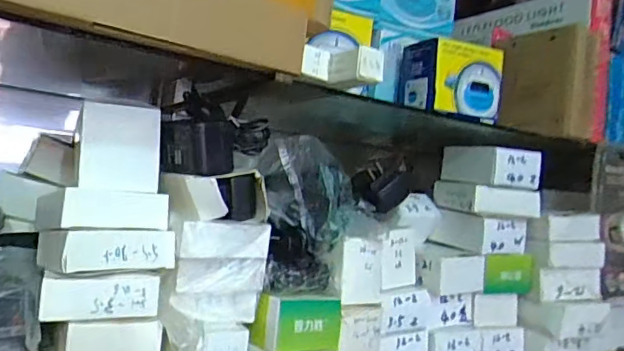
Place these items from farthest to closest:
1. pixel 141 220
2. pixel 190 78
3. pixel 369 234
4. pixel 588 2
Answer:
pixel 588 2, pixel 369 234, pixel 190 78, pixel 141 220

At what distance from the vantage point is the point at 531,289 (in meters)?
0.592

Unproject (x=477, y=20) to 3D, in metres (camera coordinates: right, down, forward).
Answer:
(0.258, -0.241, 0.786)

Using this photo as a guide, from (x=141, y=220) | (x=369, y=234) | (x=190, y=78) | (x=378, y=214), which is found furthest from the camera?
(x=378, y=214)

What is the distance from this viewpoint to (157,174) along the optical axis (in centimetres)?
41.1

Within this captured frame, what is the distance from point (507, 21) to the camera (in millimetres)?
733

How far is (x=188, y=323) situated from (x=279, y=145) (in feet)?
0.708

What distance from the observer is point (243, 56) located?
37.3 centimetres

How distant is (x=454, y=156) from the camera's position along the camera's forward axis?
62.3 cm

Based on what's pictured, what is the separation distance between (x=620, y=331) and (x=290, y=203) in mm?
577

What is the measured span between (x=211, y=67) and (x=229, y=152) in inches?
3.45

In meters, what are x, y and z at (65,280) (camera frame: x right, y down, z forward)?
(-0.171, 0.073, 0.349)

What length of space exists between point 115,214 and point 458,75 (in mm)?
423

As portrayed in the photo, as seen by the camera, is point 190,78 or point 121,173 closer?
point 121,173

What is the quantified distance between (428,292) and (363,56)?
0.283 meters

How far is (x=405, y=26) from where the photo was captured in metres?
0.658

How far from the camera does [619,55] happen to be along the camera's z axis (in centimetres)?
71.3

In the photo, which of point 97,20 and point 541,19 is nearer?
point 97,20

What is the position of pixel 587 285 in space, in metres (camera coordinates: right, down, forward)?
(0.323, 0.129, 0.591)

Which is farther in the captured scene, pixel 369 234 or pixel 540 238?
pixel 540 238

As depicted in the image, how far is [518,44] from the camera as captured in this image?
679mm

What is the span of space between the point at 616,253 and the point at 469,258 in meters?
0.215

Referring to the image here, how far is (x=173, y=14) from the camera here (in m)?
0.343
